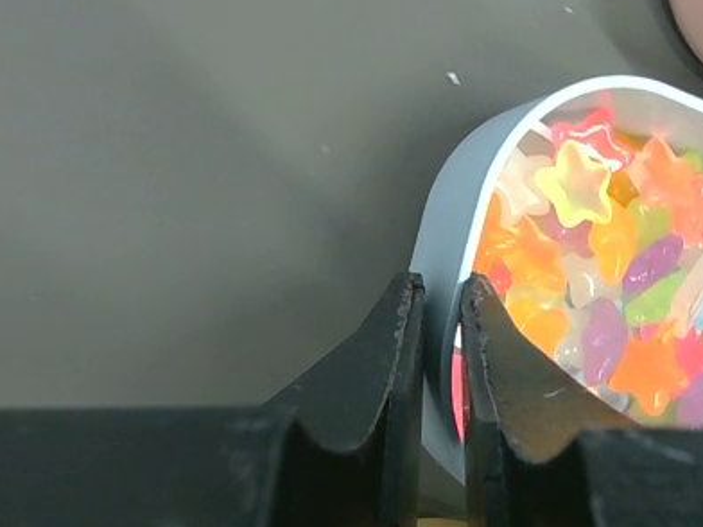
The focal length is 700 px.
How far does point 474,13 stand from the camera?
174 mm

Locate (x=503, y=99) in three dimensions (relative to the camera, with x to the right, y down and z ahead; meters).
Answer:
(0.039, -0.043, 0.177)

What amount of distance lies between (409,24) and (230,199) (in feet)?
0.202

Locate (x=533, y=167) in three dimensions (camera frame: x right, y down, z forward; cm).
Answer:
(4.2, -2.2, 15.7)

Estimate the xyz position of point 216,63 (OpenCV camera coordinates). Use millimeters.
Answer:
(-30, -45, 159)

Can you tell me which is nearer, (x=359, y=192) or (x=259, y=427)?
(x=259, y=427)

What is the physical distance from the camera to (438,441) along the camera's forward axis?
0.138m

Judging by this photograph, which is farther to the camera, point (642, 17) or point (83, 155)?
point (642, 17)

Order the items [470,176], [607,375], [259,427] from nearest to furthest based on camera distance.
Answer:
[259,427], [470,176], [607,375]

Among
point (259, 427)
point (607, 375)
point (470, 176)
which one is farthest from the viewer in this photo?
point (607, 375)

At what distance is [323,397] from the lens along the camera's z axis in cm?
8.6

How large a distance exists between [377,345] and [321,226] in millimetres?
67

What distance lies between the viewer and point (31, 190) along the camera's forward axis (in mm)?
152

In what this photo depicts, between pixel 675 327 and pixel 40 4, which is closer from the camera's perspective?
pixel 40 4

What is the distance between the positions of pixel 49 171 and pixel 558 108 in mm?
110

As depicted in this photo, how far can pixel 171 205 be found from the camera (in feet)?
0.521

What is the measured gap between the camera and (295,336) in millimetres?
167

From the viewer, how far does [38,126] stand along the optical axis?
151 millimetres

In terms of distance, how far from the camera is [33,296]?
0.502ft

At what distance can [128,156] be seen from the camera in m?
0.156

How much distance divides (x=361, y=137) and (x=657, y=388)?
0.096 metres

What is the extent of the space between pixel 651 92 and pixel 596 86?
1.3 cm

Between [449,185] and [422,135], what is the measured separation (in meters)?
0.025
